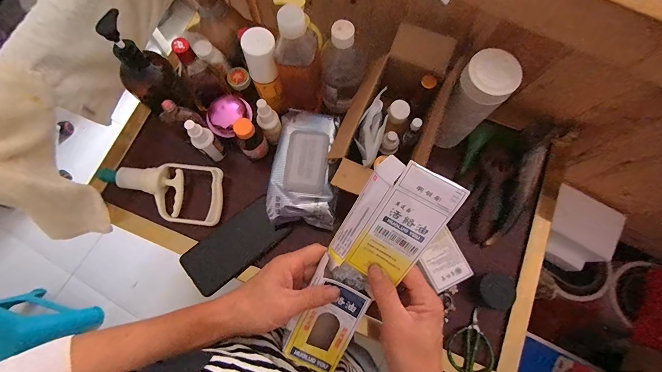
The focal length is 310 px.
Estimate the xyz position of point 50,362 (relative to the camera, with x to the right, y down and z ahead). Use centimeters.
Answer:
(-23.2, 14.6, 25.8)

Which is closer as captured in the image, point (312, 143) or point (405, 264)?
point (405, 264)

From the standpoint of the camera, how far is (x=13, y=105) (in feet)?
1.277

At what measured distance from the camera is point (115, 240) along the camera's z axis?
1.328 m

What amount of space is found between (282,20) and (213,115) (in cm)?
21.6

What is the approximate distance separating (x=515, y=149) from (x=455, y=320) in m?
0.292

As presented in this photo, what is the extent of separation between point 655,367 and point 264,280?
0.870 m

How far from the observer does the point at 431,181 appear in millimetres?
266

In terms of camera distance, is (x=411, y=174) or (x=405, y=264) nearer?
(x=411, y=174)

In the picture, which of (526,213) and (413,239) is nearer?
(413,239)

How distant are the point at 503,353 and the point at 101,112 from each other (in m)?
0.746

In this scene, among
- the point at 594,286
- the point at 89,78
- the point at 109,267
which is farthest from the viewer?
the point at 109,267

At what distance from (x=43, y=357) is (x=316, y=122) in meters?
0.405

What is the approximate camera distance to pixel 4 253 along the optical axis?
1320 millimetres

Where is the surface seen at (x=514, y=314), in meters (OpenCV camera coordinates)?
(0.281, 0.197, 0.480)

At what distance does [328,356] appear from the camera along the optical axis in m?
0.346

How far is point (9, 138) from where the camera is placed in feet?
1.316

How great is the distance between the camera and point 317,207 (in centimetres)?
46.8

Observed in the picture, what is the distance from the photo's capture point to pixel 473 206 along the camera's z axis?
527mm

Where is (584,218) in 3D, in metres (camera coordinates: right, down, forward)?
(0.592, 0.076, 0.730)

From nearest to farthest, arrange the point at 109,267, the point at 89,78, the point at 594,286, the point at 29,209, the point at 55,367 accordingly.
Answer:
the point at 55,367 < the point at 29,209 < the point at 89,78 < the point at 594,286 < the point at 109,267

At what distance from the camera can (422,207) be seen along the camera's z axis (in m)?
0.276

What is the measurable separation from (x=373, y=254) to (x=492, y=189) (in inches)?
12.40
